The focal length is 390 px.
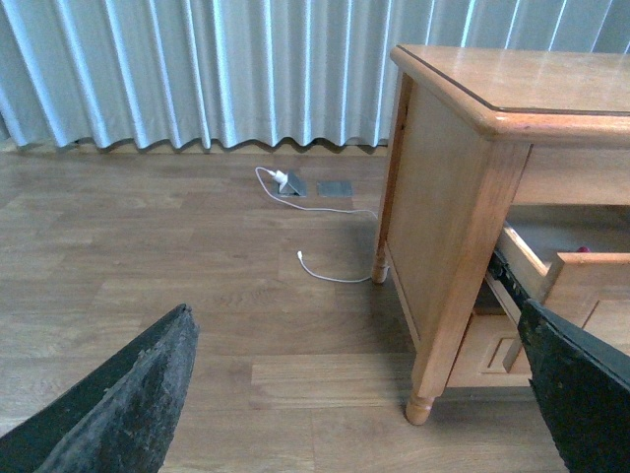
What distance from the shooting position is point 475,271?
442mm

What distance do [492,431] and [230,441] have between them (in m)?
0.43

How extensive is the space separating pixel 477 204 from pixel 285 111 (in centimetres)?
137.1

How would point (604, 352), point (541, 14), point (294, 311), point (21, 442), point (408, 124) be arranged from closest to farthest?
point (21, 442)
point (604, 352)
point (408, 124)
point (294, 311)
point (541, 14)

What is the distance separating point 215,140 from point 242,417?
4.250 feet

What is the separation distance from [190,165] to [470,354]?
1.30 m

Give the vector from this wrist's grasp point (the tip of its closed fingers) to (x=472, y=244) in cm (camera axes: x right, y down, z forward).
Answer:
(16.1, -1.8, 31.9)

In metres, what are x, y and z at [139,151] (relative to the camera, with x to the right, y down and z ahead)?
(-0.733, -0.379, 1.632)

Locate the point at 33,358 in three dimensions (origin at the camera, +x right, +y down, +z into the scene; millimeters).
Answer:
(-540, 223, 747)

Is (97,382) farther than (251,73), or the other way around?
(251,73)

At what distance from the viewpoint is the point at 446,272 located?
18.39 inches

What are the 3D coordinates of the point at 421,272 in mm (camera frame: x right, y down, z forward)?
(162, 46, 593)

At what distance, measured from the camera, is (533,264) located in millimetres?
374

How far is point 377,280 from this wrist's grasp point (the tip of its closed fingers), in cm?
86.9

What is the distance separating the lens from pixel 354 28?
1451 mm

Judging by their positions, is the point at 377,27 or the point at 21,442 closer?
the point at 21,442

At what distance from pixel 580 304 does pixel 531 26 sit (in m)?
1.44

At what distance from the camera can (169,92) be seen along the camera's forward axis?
58.88 inches

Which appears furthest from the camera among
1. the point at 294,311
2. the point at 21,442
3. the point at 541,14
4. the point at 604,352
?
the point at 541,14

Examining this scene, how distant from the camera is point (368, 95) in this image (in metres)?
1.61

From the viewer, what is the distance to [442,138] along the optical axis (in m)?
0.49

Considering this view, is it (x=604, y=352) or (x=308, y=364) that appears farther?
(x=308, y=364)

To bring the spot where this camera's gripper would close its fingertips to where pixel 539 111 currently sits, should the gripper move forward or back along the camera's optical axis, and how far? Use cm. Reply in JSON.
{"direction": "forward", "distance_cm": 23.6}

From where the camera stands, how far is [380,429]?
642 mm

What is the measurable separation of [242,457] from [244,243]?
0.59 m

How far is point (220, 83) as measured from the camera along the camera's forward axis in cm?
148.7

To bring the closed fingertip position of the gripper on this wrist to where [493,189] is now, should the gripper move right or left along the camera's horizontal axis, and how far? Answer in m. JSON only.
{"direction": "right", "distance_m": 0.165}
